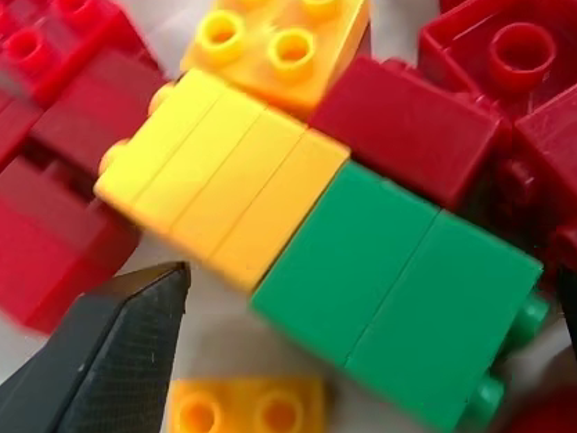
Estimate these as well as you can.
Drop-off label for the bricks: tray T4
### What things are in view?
Red, yellow and green toy bricks are in view, along with dark gripper fingers at the edges.

### I need the actual distance from pixel (127,194) to pixel (289,180), not the on-screen one. Answer in millimeters.
around 30 millimetres

### How far are the yellow brick at pixel (226,192) and the green block at pixel (397,291) from each other (millimeters)?
around 36 millimetres

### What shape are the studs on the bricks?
The studs are round and cylindrical.

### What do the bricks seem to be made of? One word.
Plastic

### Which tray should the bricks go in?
Tray T4

